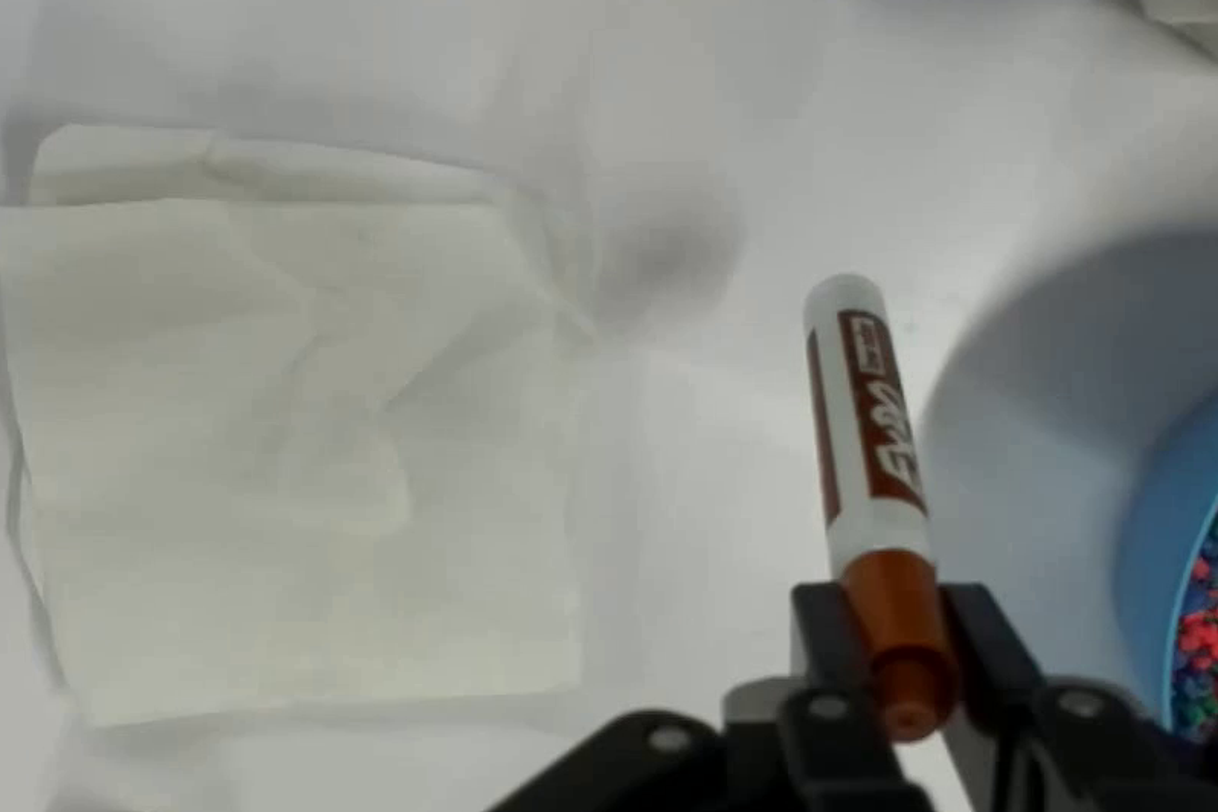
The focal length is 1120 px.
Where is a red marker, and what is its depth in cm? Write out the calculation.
Location: (869, 469)
Endpoints: (826, 517), (923, 499)
Size in the image = √((923 − 826)² + (517 − 499)²) = 99 px
Actual size ≈ 1.5 cm
Depth = focal length × actual size / size in the image = 1120 × 1.5 / 99 = 17.0 cm
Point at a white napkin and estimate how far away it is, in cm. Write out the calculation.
Location: (294, 355)
Endpoints: (20, 430), (577, 389)
Size in the image = √((577 − 20)² + (430 − 389)²) = 559 px
Actual size ≈ 12.1 cm
Depth = focal length × actual size / size in the image = 1120 × 12.1 / 559 = 24.2 cm
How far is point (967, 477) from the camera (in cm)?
30.7
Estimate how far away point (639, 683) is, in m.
0.30
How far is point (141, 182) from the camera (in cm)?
23.6
